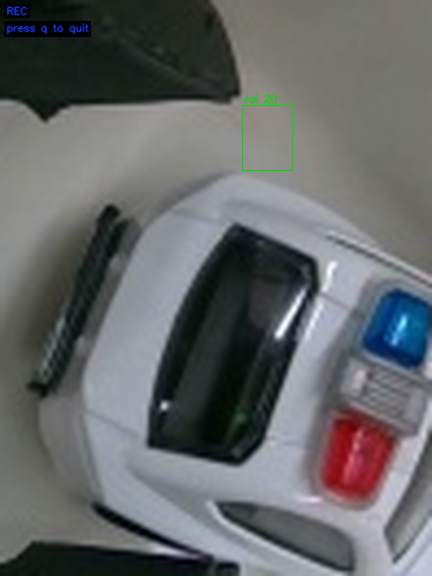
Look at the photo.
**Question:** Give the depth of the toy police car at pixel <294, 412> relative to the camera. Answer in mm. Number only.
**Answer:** 102

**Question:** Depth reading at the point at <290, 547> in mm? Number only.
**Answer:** 103

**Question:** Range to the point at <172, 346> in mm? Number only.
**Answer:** 105

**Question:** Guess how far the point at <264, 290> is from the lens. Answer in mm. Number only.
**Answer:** 106

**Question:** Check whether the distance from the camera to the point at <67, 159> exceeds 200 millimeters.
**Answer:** No.

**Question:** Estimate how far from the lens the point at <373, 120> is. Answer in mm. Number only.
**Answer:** 119

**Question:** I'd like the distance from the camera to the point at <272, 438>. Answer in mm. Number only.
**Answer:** 102

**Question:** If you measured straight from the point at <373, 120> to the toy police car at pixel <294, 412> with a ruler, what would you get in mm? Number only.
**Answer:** 40

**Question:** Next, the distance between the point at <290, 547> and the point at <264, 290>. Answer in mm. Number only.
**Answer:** 28

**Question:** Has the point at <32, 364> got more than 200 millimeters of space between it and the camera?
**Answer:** No.

